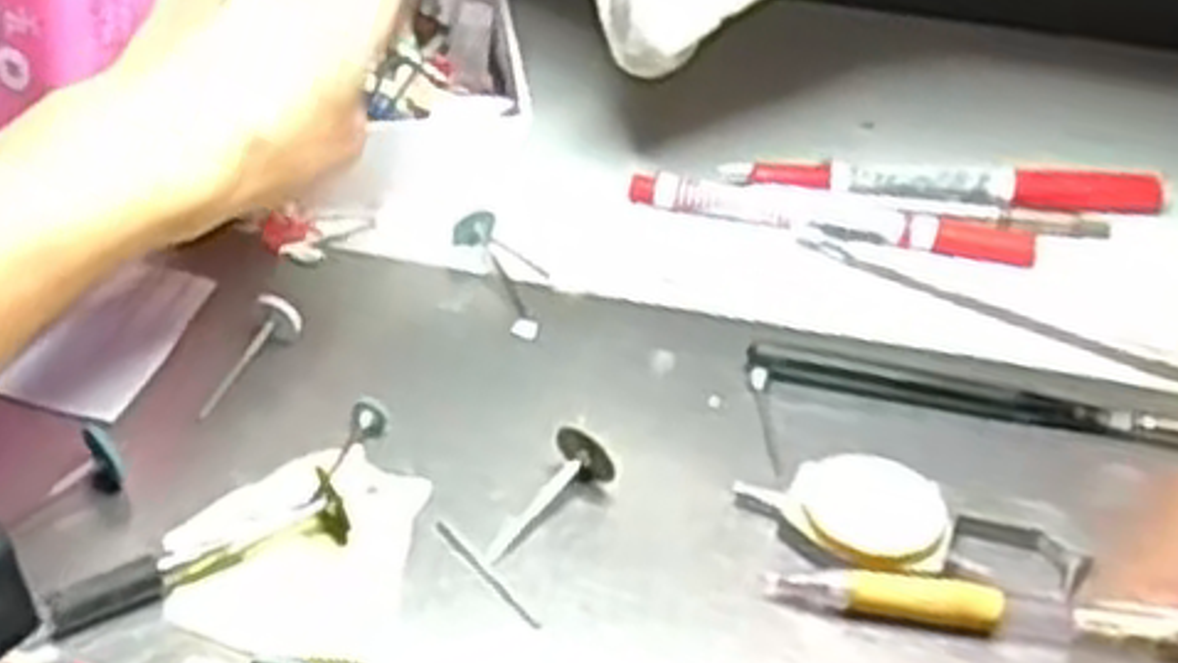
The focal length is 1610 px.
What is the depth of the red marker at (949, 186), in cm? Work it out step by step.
Opposite edges: (741, 178), (1166, 192)
Real size parallel to the image plane ≈ 15.2 cm
Apparent size = √((1166 - 741)² + (192 - 178)²) = 425 px
Distance = focal length × real size / apparent size = 1610 × 15.2 / 425 = 57.6 cm
